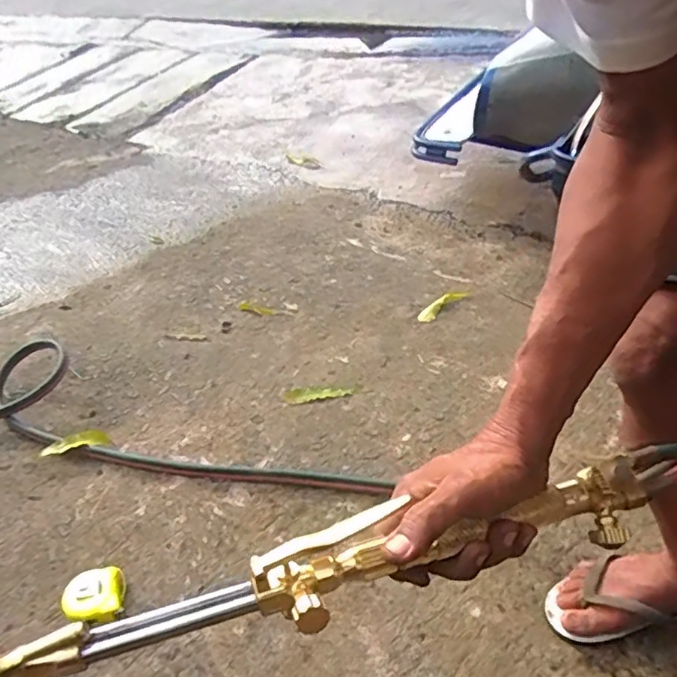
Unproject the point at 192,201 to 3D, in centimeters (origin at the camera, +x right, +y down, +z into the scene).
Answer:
(-47.1, -43.5, 186.2)

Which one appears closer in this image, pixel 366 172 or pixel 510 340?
pixel 510 340

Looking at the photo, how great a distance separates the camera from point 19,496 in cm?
90.9

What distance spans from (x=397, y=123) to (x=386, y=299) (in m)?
1.107

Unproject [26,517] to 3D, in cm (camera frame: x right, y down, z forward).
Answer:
(-49.3, 28.3, 87.5)

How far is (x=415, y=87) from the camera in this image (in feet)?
7.953

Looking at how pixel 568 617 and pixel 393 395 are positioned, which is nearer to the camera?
pixel 568 617

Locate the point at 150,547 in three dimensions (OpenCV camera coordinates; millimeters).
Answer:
(-282, 312, 835)

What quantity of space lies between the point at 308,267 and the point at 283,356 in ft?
1.348

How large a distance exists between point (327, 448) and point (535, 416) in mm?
646

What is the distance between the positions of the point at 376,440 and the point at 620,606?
44.6cm

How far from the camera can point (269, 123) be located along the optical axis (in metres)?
2.375

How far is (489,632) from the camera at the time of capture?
74.1 cm

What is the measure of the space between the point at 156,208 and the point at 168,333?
0.685 metres

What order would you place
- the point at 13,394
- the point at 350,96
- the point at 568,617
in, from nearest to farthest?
the point at 568,617 → the point at 13,394 → the point at 350,96

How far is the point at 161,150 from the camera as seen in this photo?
2290mm

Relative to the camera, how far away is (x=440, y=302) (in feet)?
4.677

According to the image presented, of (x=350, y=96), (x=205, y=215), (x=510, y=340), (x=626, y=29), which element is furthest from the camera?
(x=350, y=96)

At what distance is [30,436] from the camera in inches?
39.51

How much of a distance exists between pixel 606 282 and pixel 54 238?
1.643 metres

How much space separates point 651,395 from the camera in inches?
19.83

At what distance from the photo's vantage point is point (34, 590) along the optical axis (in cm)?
77.8

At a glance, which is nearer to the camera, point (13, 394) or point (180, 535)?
point (180, 535)
